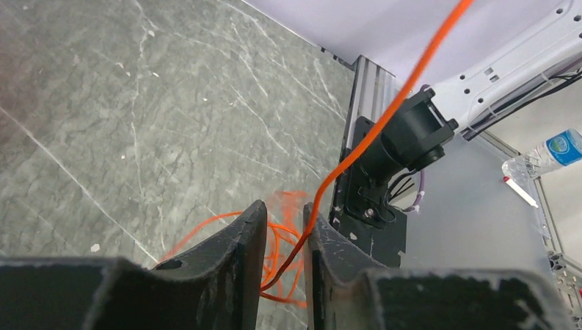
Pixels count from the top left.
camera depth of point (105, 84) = 0.37 m
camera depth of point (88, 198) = 0.30 m
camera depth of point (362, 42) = 0.65 m
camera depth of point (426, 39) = 0.62 m
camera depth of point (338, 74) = 0.60 m
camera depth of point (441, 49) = 0.62 m
